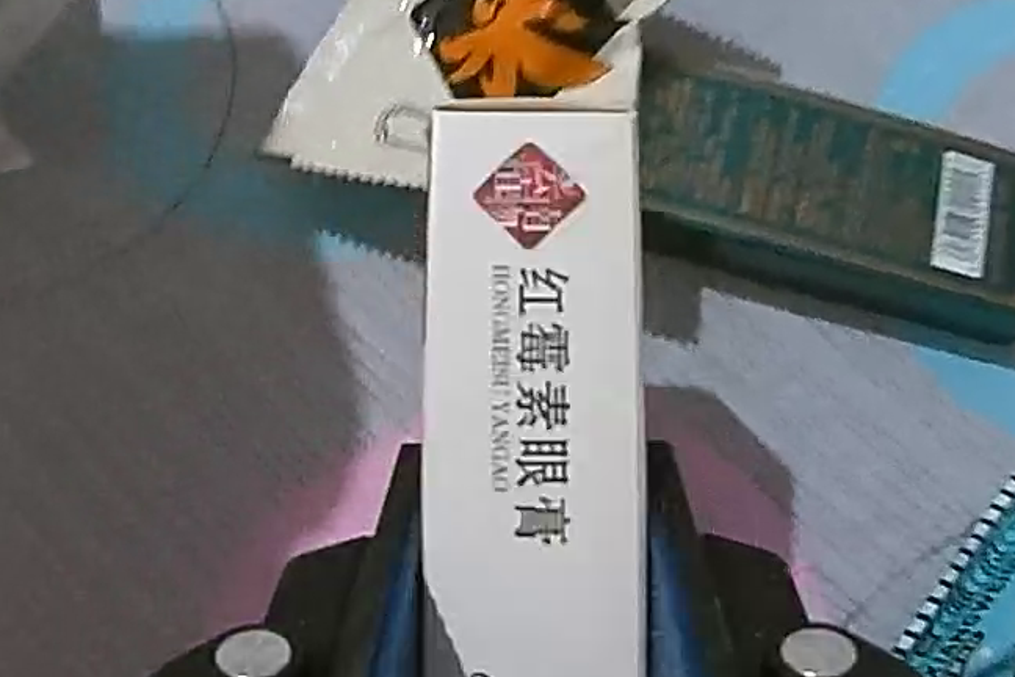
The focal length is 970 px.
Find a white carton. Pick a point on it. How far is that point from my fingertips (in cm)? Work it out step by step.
Where the fingertips would meet: at (547, 507), depth ~ 12.9 cm
White carton: at (534, 220), depth ~ 10.4 cm
Forward = object depth - fingertip depth = 10.4 - 12.9 = -2.5 cm
Right of the fingertips ~ -0.2 cm
Down from the fingertips ~ -3.9 cm
Straight-line distance = sqrt(forward**2 + right**2 + down**2) = sqrt((-2.5)**2 + (-0.2)**2 + (-3.9)**2) = 4.6 cm
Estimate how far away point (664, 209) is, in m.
0.18
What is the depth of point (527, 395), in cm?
9.9
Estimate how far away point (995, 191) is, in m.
0.18
